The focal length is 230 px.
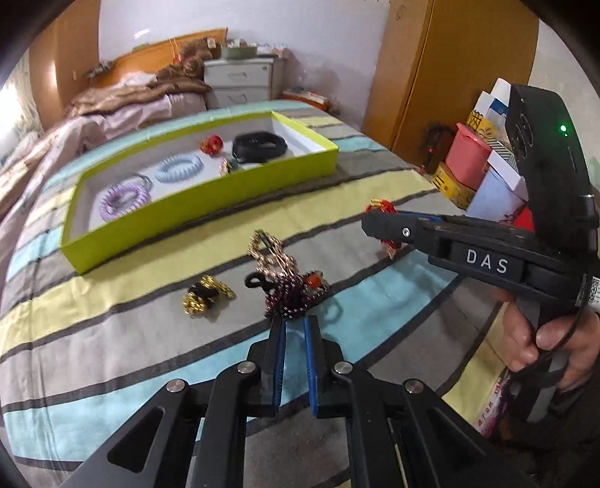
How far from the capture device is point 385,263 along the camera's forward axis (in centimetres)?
17.3

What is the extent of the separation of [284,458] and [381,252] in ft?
0.528

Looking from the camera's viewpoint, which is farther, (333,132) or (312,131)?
(333,132)

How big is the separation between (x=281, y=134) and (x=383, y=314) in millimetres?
273

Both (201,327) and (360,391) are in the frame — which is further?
(201,327)

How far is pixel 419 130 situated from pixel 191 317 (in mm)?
1043

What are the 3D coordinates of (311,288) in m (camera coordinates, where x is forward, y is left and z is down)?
(0.143, -0.009, 0.016)

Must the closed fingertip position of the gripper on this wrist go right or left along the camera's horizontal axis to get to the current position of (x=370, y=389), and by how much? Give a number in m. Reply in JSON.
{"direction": "right", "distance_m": 0.024}

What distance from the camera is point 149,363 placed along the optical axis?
10.8 cm

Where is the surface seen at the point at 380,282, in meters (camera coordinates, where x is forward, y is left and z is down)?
(0.160, -0.060, 0.014)

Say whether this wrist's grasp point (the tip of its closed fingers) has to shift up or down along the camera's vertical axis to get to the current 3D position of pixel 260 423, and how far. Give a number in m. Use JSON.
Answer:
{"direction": "down", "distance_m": 0.049}

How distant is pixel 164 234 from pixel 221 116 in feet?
0.982

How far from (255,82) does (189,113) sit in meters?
0.387

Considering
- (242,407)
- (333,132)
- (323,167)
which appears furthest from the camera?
(333,132)

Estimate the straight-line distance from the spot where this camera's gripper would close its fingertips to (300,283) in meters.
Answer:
0.023

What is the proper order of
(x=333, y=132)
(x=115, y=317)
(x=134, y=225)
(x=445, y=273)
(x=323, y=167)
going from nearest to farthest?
(x=115, y=317) → (x=134, y=225) → (x=445, y=273) → (x=323, y=167) → (x=333, y=132)

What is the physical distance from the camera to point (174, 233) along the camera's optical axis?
0.169 m

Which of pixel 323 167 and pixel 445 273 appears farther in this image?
pixel 323 167

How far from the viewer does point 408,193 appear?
242 mm

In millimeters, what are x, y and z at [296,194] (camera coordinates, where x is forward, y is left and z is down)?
(214, 1, -65)

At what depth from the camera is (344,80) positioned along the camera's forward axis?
121.8cm

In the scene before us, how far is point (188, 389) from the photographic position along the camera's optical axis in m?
0.064

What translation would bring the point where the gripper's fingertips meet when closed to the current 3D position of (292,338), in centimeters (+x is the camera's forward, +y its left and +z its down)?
(0.0, 0.3, 1.0)

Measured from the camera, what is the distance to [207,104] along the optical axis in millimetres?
1042

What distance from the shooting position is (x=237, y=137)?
24.1 cm

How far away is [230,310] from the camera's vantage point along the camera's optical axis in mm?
138

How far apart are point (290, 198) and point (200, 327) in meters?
0.138
